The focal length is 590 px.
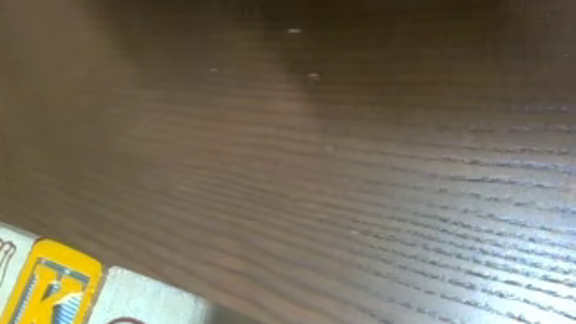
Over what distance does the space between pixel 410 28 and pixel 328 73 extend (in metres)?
0.034

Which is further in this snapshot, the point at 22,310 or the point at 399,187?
the point at 399,187

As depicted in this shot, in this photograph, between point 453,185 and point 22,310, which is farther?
point 453,185

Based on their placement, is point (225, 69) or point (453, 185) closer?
point (453, 185)

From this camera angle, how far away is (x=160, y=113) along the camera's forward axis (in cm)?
27.7

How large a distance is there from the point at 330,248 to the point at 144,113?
0.120 meters

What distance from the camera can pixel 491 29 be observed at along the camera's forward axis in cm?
17.8

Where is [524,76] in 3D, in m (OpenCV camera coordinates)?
(0.064, -0.023, 0.174)

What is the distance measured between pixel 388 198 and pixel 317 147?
0.108ft

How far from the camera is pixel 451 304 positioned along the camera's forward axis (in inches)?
7.82

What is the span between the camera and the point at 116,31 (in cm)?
28.9

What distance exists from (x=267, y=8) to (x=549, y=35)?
0.100 m

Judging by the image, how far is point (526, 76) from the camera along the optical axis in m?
0.174

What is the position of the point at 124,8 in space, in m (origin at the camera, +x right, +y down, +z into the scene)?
(-0.080, -0.075, 0.282)

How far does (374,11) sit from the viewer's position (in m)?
0.200

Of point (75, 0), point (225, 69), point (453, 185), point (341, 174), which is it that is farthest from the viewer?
point (75, 0)

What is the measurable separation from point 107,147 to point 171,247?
0.222 feet

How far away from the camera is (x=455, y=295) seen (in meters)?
0.197

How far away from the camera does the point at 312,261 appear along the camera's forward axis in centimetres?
23.3

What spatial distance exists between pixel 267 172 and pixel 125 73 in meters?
0.100

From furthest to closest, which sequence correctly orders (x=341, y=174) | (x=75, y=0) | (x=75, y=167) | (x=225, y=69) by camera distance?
(x=75, y=167) > (x=75, y=0) > (x=225, y=69) > (x=341, y=174)

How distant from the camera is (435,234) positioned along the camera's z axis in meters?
0.198

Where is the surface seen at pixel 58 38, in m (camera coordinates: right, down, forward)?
(-0.131, -0.070, 0.324)
